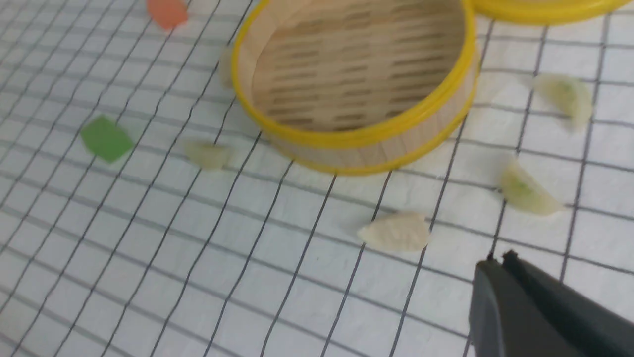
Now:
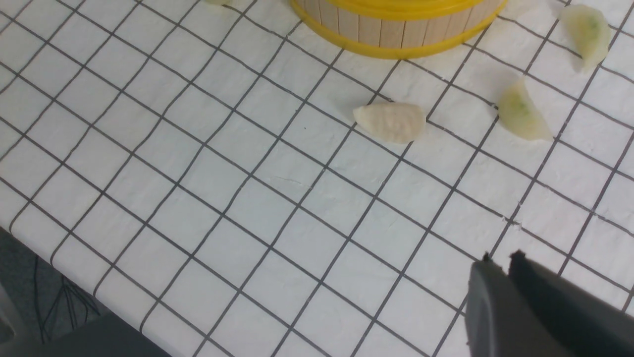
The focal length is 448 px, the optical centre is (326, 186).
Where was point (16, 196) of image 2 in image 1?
out of view
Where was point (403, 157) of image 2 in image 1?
[421, 264]
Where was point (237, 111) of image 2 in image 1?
[252, 259]
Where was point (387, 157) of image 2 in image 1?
[404, 268]
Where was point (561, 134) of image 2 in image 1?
[578, 199]
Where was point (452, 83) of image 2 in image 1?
[448, 179]
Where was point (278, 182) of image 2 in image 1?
[304, 321]
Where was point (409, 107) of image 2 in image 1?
[409, 216]
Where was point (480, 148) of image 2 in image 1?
[498, 236]
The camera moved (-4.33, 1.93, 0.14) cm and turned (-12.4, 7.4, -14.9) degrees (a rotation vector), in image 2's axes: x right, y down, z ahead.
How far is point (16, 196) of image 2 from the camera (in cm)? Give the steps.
Match in image 1: out of view, so can't triangulate
Depth: about 39.0 cm
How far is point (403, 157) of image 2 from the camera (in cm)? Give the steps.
Match in image 1: (421, 264)
Lens distortion: small
Without the rotation = (421, 264) rotated by (12.4, -7.4, 14.9) degrees = (351, 180)
Parallax in x = 351 - 403 = -52 px
Pixels from centre = 351 - 326 = 25 px
Depth = (focal length * move right - pixels from centre * move ahead) / parallax = (448 * (-4.33) - 25 * 0.14) / (-52) = (-1939.84 - 3.5) / (-52) = -1943.34 / (-52) = 37.4 cm
